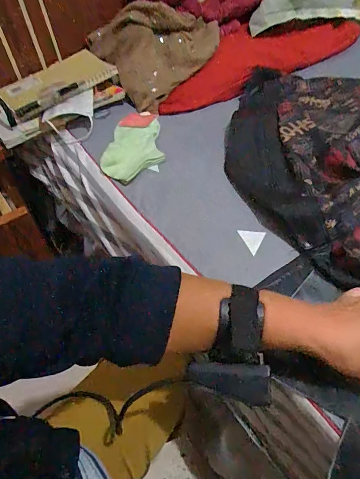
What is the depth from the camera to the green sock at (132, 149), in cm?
59.5
